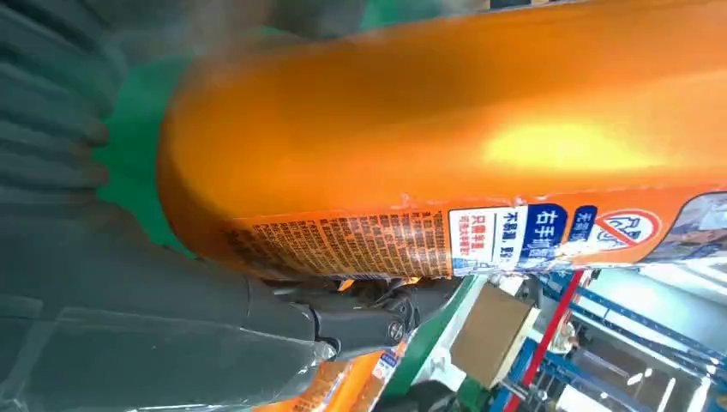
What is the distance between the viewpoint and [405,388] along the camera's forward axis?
2.171 feet

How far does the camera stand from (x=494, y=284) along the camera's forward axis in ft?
2.87

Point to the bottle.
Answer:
(447, 138)
